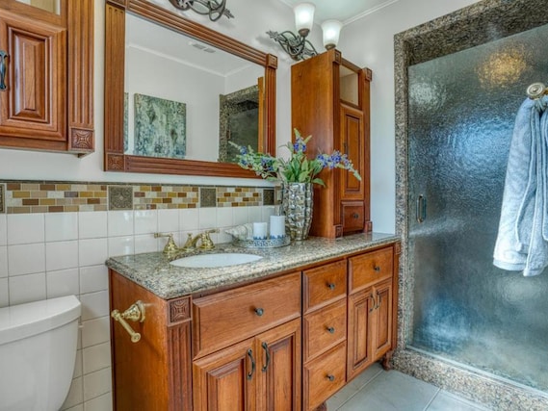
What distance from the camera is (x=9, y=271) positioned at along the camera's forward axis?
1065 mm

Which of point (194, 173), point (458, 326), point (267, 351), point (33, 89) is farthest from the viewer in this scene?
point (458, 326)

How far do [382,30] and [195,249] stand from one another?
194 centimetres

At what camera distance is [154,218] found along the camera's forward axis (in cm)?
143

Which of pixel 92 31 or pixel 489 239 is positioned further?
pixel 489 239

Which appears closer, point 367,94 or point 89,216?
point 89,216

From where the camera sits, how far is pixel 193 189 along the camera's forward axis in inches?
62.5

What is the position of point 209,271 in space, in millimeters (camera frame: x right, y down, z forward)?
(-229, 234, 1067)

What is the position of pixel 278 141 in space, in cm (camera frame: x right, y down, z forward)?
(3, -43, 208)

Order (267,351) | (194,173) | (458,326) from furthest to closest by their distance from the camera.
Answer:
(458,326) → (194,173) → (267,351)

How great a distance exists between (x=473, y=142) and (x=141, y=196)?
1.90m

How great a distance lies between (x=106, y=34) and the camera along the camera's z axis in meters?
1.28

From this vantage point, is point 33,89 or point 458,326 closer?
point 33,89

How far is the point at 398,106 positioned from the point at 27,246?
85.1 inches

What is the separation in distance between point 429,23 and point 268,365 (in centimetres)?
214

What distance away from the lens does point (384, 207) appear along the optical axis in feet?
7.10

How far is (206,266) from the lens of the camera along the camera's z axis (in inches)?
57.3

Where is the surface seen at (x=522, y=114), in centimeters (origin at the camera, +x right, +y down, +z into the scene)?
(94, -35, 120)

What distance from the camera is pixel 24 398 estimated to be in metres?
0.92

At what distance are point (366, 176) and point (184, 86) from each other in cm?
136

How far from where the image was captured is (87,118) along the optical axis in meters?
1.03

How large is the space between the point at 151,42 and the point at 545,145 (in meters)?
1.70

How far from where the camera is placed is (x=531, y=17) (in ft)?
5.51
